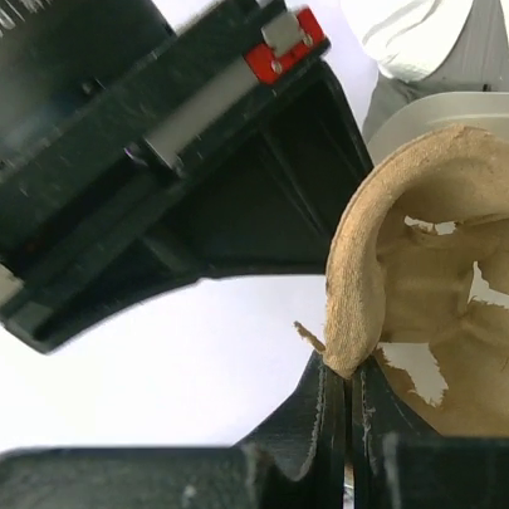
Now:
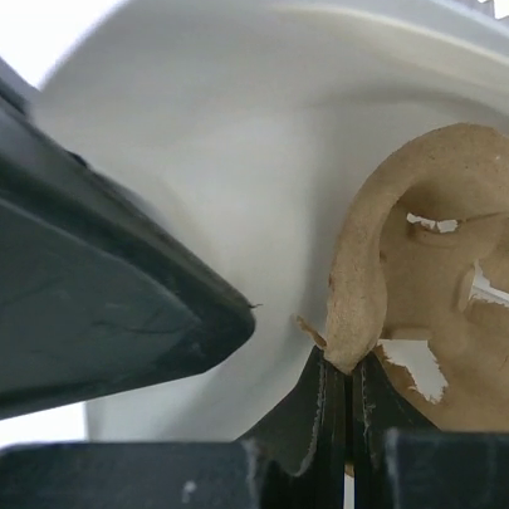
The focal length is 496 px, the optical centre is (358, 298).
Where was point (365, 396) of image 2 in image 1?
on the gripper
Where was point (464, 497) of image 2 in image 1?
on the gripper
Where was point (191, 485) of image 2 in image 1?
on the gripper
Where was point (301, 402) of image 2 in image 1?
on the gripper
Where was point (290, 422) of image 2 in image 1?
on the gripper
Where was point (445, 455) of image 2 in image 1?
on the gripper
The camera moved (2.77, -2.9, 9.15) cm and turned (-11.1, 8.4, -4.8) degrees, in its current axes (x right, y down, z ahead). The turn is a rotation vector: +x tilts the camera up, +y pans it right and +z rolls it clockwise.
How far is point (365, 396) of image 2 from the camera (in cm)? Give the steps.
Match in image 1: it moves with the camera, so can't triangulate
Estimated depth ≈ 10.2 cm
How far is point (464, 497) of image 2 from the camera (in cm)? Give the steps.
Match in image 1: it moves with the camera, so can't triangulate
Estimated depth ≈ 3.2 cm
